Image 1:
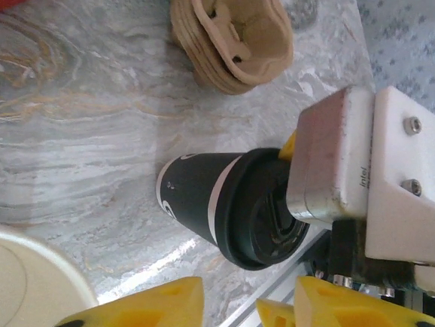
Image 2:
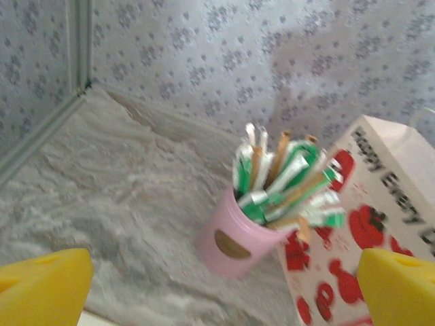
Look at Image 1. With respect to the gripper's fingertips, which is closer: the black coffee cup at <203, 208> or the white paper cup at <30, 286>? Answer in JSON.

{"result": "black coffee cup"}

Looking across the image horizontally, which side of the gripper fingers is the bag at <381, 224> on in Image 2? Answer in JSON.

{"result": "right"}

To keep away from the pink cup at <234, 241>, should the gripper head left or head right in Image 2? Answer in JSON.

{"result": "left"}

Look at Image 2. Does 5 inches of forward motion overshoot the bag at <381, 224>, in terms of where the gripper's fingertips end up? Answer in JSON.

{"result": false}

